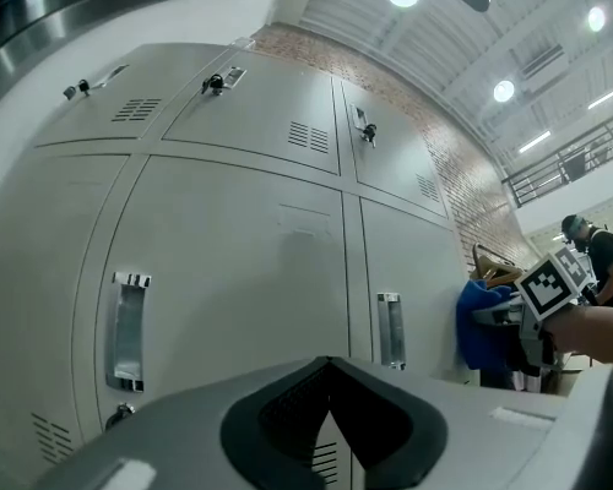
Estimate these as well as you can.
camera-to-point x=475, y=232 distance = 166.4 centimetres
range to the cloth @ x=481, y=327 = 21.0 centimetres
lens-to-point x=259, y=328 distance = 16.2 centimetres
point x=392, y=130 observed depth = 43.7 centimetres
point x=392, y=130 to point x=281, y=123 straight line = 32.7 centimetres
far object point x=325, y=252 vs point x=281, y=123 = Point x=281, y=123
depth reading for point x=296, y=151 = 27.2 centimetres
